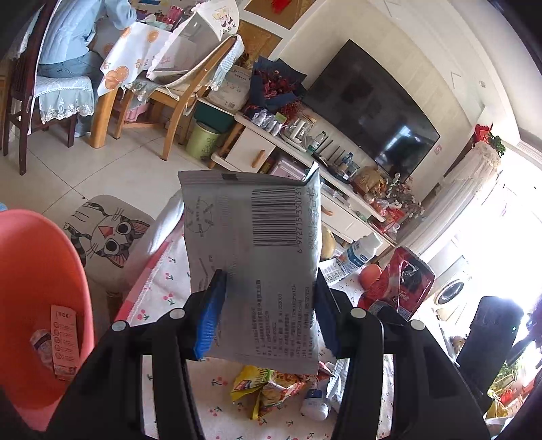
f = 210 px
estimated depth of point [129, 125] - 119 cm
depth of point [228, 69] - 105 cm
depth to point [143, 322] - 18 cm
